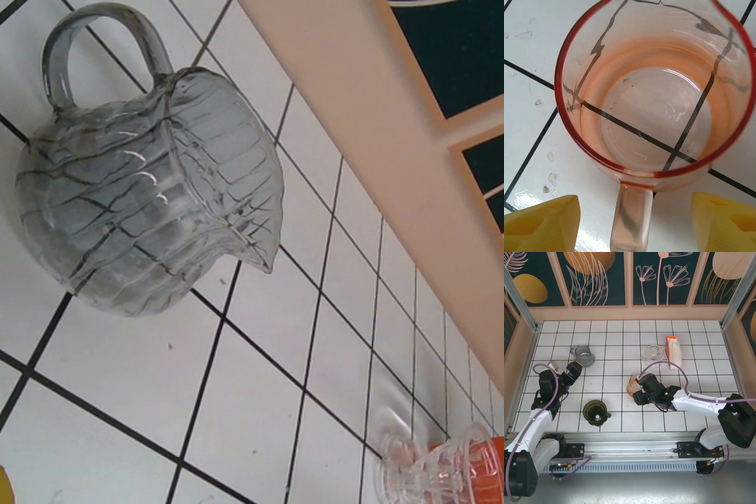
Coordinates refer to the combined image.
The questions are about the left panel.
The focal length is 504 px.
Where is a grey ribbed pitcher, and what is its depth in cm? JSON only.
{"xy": [149, 191], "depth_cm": 20.0}
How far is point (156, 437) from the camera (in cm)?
26.8
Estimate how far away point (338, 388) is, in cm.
43.4
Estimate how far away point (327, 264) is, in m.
0.475
